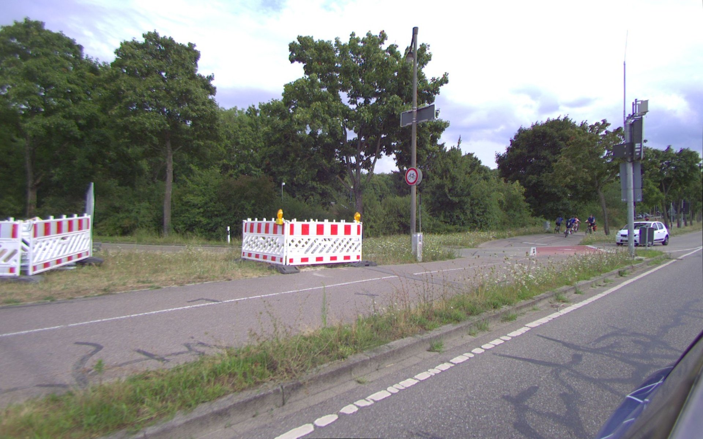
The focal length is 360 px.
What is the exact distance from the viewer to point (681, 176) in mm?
45040

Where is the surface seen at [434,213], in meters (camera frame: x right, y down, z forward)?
(7.00, -0.18, 29.13)

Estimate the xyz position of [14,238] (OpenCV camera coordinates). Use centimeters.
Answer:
(-609, 40, 665)

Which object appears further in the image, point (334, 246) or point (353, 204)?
point (353, 204)

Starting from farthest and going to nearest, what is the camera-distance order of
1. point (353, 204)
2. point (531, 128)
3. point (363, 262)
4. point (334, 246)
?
point (531, 128) → point (353, 204) → point (334, 246) → point (363, 262)

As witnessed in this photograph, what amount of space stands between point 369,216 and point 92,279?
19328 millimetres

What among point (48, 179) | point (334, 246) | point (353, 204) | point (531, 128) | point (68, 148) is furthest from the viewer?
point (531, 128)

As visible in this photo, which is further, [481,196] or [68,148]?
[68,148]

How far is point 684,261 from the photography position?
12510 mm

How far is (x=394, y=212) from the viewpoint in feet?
86.5

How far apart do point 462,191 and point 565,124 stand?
69.4 feet

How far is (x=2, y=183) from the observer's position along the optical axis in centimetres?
2843

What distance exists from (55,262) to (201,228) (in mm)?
15082

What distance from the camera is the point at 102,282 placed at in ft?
20.6

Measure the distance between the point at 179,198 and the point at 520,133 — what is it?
1497 inches

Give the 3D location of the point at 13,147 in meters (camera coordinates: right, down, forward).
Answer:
(-28.08, -5.48, 30.65)

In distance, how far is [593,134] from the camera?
92.2 ft

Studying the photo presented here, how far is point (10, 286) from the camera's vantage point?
6.01m

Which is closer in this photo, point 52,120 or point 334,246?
point 334,246

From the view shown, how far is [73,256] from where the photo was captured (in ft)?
26.6

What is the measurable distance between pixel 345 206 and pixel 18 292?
2024 cm

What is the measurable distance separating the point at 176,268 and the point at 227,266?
4.18 ft

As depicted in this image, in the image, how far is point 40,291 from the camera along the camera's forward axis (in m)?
5.69
